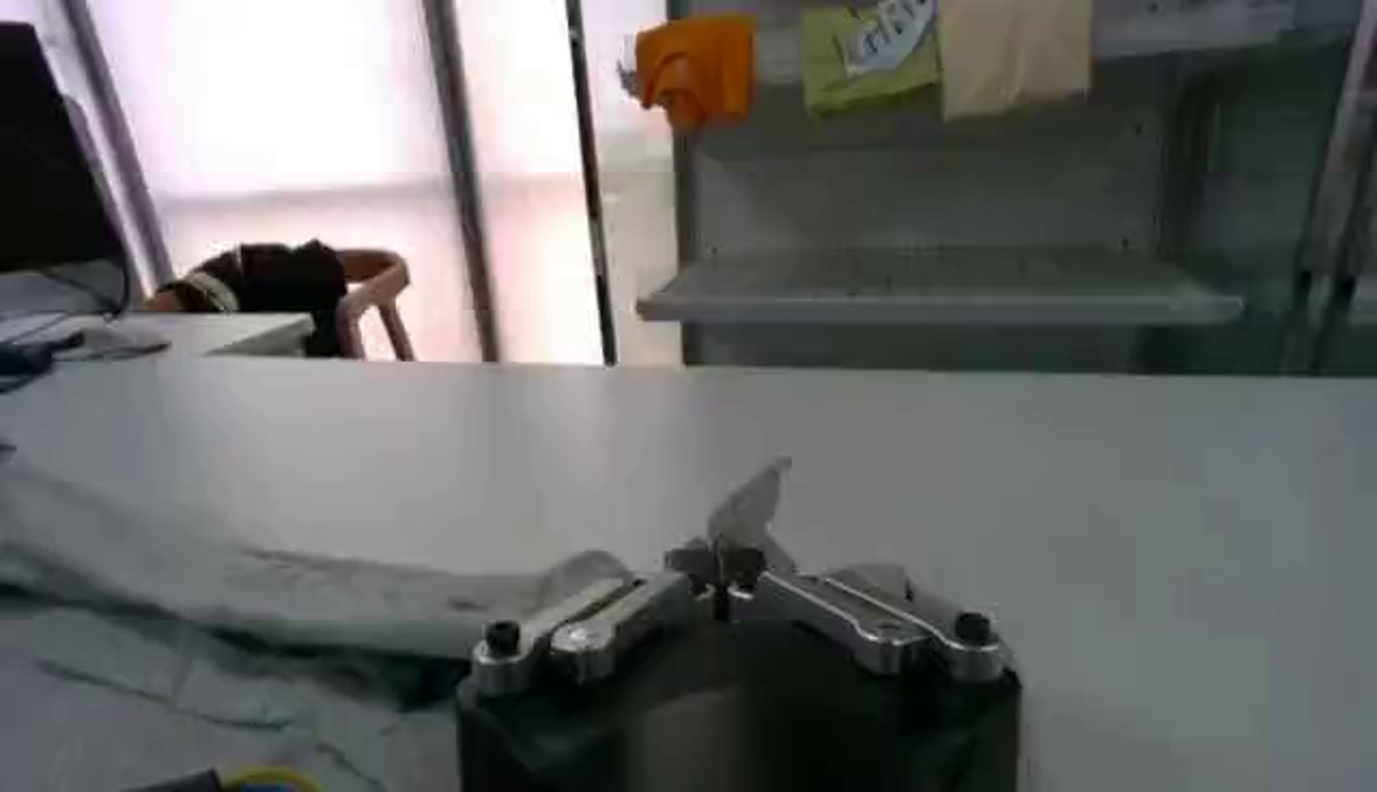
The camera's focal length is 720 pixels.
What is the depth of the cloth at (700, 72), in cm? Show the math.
True span ≈ 18.4 cm
Edge pixels: (637, 72), (754, 72)
Span in pixels = 754 - 637 = 117 px
Depth = focal length · true span / span in pixels = 720 · 18.4 / 117 = 113.2 cm
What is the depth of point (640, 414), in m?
0.57
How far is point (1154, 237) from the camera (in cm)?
130.1
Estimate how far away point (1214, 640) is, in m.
0.29
